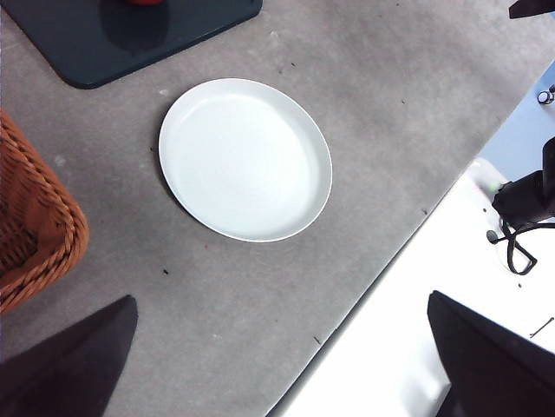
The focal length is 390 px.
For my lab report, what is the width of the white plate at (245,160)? ~18.8 centimetres
